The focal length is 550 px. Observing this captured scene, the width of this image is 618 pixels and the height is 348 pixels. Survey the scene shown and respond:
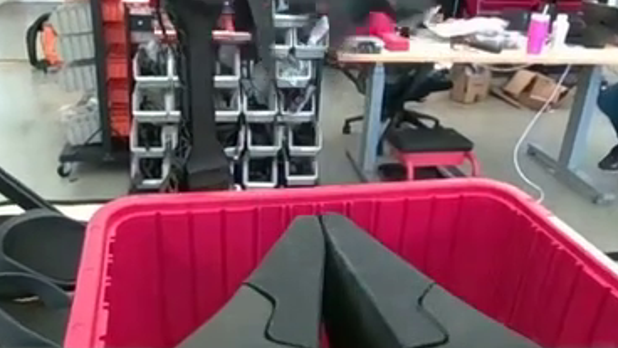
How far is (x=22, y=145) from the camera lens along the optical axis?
9.433 feet

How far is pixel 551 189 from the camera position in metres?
3.004

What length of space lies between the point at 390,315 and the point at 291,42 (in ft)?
7.205

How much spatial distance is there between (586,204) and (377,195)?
8.773 ft

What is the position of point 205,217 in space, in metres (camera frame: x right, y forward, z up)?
(-0.101, 0.522, -0.042)

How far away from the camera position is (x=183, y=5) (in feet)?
2.048

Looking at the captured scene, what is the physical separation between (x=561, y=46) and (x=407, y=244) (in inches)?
90.04

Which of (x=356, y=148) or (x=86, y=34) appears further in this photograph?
(x=356, y=148)

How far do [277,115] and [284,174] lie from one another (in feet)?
0.942

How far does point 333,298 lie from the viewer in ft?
0.294

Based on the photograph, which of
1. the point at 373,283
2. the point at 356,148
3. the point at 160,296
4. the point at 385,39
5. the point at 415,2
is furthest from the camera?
the point at 356,148

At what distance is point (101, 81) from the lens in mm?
2519

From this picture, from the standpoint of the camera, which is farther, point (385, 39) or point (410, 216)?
point (385, 39)

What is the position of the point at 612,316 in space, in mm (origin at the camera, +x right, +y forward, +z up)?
(238, 453, -112)

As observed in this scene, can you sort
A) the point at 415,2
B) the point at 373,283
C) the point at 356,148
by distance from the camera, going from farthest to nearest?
the point at 356,148, the point at 415,2, the point at 373,283

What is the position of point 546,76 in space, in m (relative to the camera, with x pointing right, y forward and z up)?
(1.719, 4.058, 0.714)

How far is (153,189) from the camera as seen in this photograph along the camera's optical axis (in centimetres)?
244.0

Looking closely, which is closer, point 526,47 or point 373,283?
point 373,283

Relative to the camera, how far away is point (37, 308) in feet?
2.013

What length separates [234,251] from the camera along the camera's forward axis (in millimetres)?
545

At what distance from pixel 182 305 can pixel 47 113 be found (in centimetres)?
320.5

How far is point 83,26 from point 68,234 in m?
2.056

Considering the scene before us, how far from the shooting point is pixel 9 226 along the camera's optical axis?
637mm
